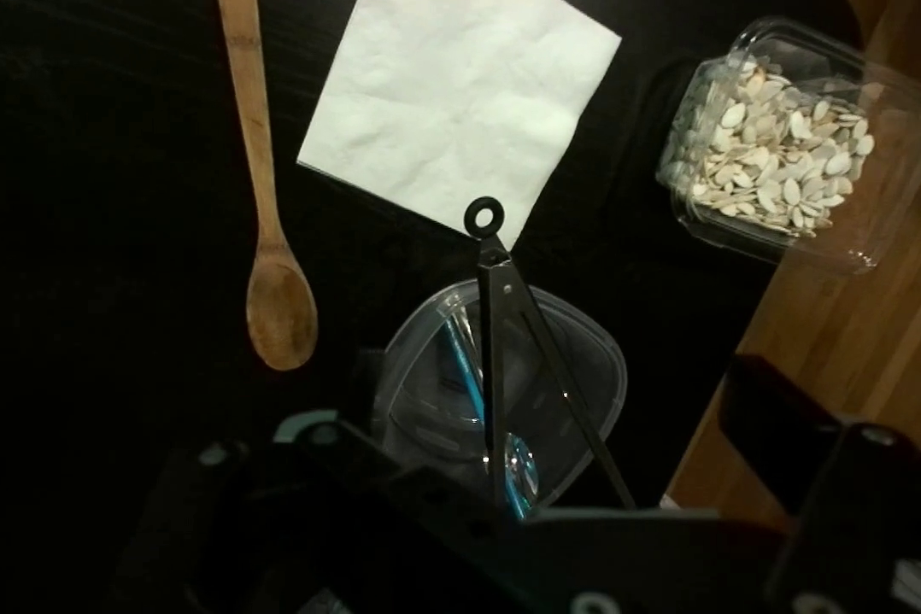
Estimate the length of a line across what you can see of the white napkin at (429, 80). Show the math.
True size ≈ 16.7 cm
Opposite edges: (340, 42), (569, 140)
Size in pixels = √((569 − 340)² + (140 − 42)²) = 249 px
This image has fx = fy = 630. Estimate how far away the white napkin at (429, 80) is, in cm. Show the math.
Distance = focal length × true size ÷ size in pixels = 630 × 16.7 ÷ 249 = 42.3 cm
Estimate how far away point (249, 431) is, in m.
0.46
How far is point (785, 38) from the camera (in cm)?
41.9
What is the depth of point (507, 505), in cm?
42.4
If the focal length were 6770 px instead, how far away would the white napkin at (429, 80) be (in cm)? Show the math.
Distance = focal length × true size ÷ size in pixels = 6770 × 16.7 ÷ 249 = 454.1 cm
